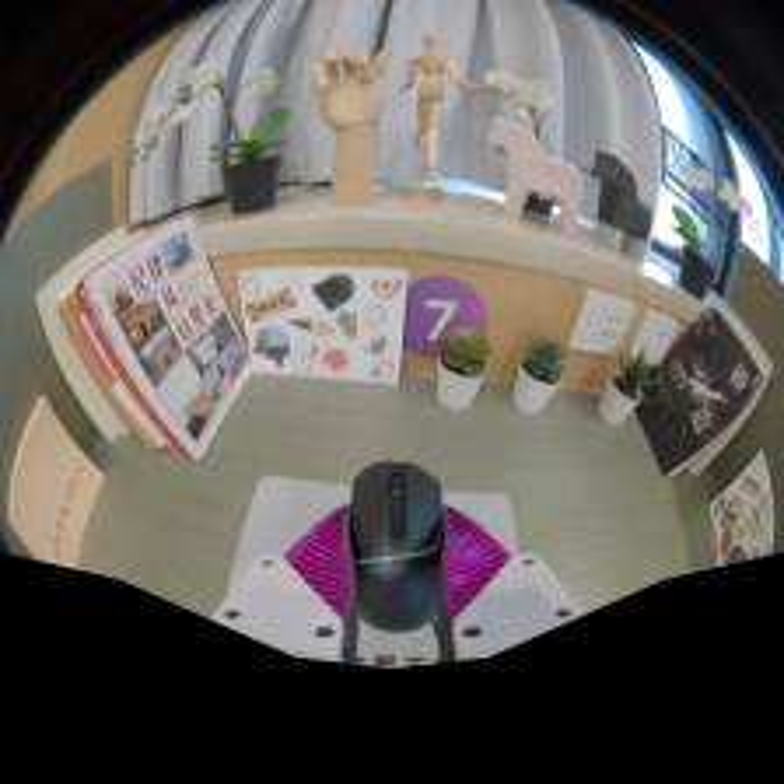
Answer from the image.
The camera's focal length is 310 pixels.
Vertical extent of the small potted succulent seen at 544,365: 9.1 cm
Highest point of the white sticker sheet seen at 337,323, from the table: 13.8 cm
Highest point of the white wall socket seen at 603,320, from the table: 15.3 cm
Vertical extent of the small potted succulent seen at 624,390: 10.7 cm
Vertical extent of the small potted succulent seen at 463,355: 9.0 cm
